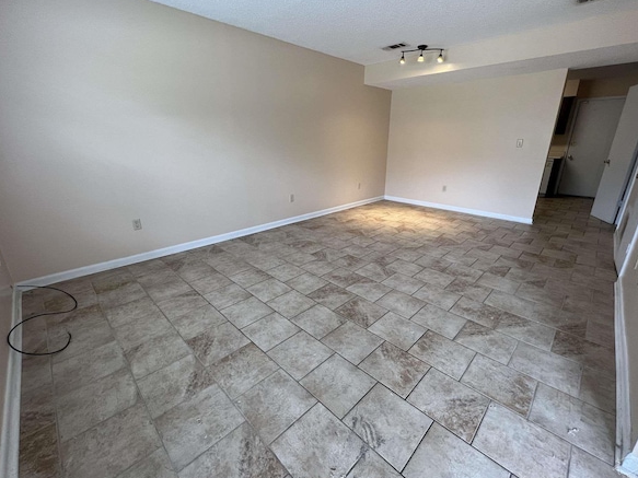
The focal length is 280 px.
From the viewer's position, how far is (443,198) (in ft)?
17.6

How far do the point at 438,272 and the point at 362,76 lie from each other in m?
3.74

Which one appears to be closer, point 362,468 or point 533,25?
point 362,468

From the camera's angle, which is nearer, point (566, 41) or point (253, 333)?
point (253, 333)

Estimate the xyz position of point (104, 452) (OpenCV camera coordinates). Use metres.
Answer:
(-0.95, 0.94, 1.28)

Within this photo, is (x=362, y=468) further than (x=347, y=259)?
No

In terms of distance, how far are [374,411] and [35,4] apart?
3.70 m

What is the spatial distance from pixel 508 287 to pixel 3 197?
4402 mm

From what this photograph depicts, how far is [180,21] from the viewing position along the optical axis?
2802 mm

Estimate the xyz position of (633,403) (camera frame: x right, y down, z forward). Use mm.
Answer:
(1479, 769, 1308)

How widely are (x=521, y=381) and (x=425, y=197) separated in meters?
4.44

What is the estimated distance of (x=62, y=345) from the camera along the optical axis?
6.31ft

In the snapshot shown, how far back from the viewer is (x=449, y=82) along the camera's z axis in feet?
15.3

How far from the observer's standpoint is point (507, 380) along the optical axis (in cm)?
162

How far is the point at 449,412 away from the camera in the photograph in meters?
1.43

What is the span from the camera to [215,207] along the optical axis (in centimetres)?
356

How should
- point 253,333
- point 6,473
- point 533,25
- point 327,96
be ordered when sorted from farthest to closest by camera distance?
point 327,96 > point 533,25 > point 253,333 > point 6,473

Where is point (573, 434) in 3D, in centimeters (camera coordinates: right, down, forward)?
(120, 92, 131)

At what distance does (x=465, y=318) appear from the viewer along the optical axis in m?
2.16

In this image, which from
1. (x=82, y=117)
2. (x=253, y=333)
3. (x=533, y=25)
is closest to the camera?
(x=253, y=333)

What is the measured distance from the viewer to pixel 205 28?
2.97 metres

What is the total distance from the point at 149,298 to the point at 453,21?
404cm

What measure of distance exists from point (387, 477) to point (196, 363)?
1214mm
